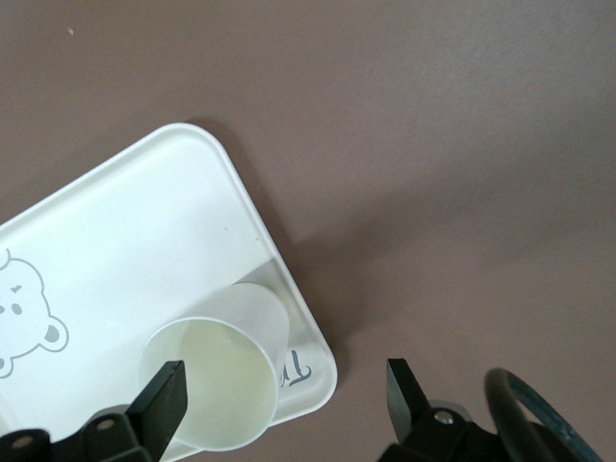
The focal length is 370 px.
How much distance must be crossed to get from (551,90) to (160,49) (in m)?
0.25

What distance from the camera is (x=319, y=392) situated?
10.67 inches

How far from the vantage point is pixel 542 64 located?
8.59 inches

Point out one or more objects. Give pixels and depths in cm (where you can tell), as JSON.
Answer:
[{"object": "tray", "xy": [145, 221], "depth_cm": 26.5}, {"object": "cup", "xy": [218, 384]}]

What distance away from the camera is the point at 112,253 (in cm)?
27.3

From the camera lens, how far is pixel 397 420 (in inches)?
5.19

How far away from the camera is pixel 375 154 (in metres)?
0.24

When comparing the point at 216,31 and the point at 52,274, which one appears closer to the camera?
the point at 216,31

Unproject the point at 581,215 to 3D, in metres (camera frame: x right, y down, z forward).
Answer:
(0.170, -0.011, 0.231)

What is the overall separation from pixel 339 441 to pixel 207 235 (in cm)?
18.6

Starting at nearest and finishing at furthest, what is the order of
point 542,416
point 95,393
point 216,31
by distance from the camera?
point 542,416 → point 216,31 → point 95,393

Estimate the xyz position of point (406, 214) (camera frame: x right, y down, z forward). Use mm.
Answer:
(63, -12, 245)

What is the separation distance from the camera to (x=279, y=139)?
24.7cm

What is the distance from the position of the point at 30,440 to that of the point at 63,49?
10.10 inches

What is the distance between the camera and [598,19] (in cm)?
21.0

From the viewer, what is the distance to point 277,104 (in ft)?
0.80

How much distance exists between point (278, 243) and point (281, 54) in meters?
0.12

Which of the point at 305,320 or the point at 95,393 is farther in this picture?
the point at 95,393
